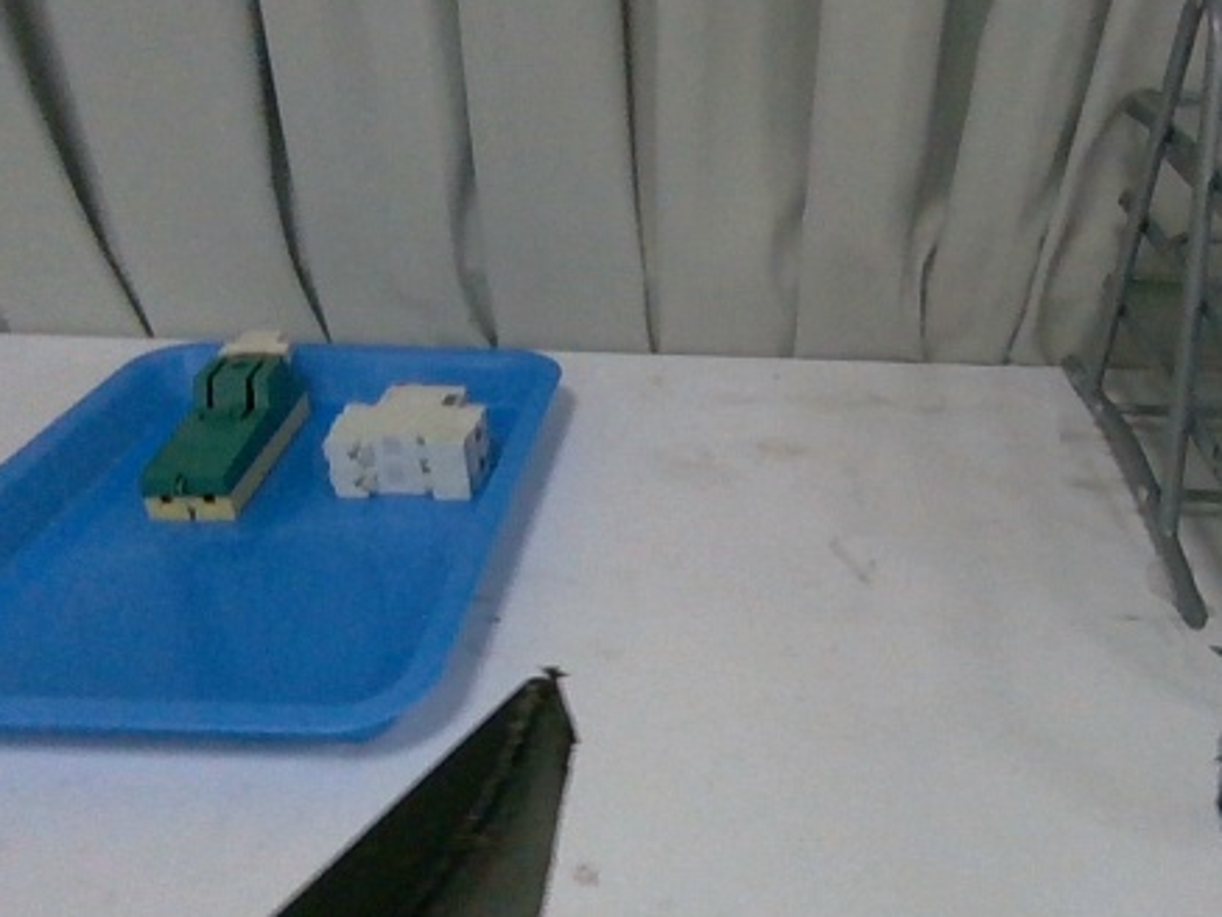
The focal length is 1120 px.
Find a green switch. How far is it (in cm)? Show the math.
Position in the image: (225, 431)
Endpoints: (189, 413), (272, 464)
Size in pixels = sqrt((272 - 189)^2 + (464 - 413)^2) = 97 px
Physical size: about 5.1 cm
Distance from the camera = focal length * physical size / size in pixels = 1120 * 5.1 / 97 = 58.9 cm
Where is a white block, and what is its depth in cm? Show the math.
Position in the image: (409, 448)
Endpoints: (325, 443), (490, 443)
Size in pixels = 490 - 325 = 165 px
Physical size: about 8.3 cm
Distance from the camera = focal length * physical size / size in pixels = 1120 * 8.3 / 165 = 56.3 cm
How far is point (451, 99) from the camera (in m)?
0.644
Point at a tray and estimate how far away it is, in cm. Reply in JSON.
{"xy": [82, 633], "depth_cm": 49.6}
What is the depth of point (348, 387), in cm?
67.5
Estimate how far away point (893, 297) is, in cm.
71.2
